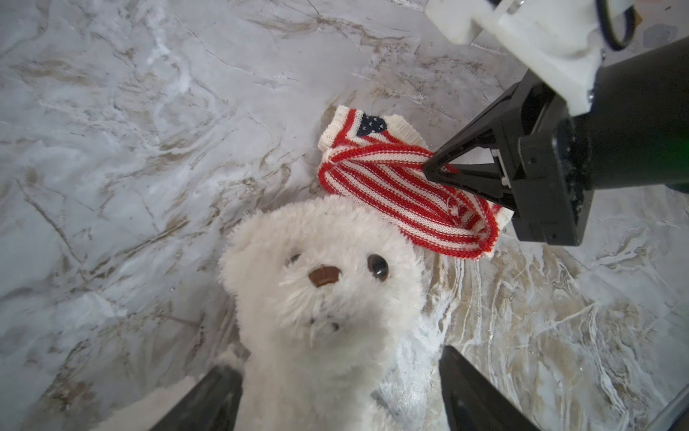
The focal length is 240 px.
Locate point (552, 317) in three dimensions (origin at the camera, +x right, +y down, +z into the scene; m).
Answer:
(0.206, 0.082, 0.235)

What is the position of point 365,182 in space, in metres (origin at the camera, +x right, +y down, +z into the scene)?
(0.023, -0.037, 0.221)

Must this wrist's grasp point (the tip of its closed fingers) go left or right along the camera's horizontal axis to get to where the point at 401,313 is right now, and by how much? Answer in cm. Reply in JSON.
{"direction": "right", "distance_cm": 3.6}

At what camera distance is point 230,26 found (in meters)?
0.271

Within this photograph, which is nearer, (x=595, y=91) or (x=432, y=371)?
(x=595, y=91)

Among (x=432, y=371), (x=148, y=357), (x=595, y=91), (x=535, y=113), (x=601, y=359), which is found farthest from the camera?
(x=601, y=359)

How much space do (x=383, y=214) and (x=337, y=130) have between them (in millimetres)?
92

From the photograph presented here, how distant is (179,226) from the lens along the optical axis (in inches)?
8.21

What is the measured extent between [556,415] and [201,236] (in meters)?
0.344

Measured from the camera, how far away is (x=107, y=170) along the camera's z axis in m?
0.212

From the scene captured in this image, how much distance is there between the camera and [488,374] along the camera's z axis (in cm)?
21.3

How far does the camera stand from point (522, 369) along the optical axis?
0.715 feet

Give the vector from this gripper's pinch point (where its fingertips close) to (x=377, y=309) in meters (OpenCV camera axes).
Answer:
(0.021, -0.008, 0.039)

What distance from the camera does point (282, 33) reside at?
0.913 feet

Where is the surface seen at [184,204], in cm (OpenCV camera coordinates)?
(-13.7, -1.8, 21.4)

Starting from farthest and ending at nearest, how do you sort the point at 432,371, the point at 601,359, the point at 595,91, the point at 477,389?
the point at 601,359 → the point at 432,371 → the point at 595,91 → the point at 477,389

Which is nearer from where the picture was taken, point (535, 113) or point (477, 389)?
point (477, 389)

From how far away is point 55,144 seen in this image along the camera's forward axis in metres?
0.212

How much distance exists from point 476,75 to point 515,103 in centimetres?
21.9

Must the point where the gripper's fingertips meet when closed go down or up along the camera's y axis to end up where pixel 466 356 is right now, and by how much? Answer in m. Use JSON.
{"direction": "down", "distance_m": 0.056}

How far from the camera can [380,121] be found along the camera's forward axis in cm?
24.3

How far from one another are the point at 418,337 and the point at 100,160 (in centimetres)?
31.6

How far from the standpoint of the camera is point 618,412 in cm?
22.1

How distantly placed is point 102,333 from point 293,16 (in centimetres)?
34.9

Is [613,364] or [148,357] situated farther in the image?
[613,364]

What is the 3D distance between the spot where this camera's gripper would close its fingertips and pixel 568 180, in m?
0.132

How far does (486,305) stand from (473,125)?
0.156 meters
